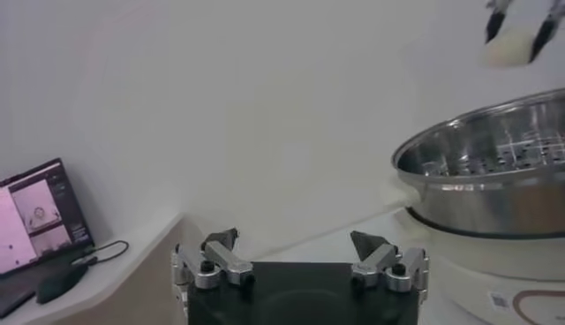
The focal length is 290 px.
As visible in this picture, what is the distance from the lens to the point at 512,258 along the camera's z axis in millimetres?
306

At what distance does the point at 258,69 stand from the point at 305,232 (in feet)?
1.438

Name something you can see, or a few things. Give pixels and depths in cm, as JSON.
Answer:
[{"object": "lit screen", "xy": [41, 221], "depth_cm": 76.9}]

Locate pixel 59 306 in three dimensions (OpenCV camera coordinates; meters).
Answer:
(-0.367, 0.233, 0.471)

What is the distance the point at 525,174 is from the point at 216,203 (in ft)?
2.174

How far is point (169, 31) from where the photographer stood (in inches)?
27.25

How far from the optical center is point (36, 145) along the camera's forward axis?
2.536ft

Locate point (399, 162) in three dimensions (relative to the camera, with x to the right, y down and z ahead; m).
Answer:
(0.179, -0.001, 0.448)

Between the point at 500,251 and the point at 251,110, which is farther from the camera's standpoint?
the point at 251,110

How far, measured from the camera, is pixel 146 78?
720 millimetres

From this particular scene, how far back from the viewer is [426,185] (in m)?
0.346

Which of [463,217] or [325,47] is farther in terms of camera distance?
[325,47]

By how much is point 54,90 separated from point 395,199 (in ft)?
2.802

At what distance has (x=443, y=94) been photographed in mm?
684

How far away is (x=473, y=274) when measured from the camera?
35.6 cm

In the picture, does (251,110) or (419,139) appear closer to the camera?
(419,139)

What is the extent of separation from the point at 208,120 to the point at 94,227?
455 millimetres

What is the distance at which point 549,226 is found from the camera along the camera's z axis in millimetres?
270
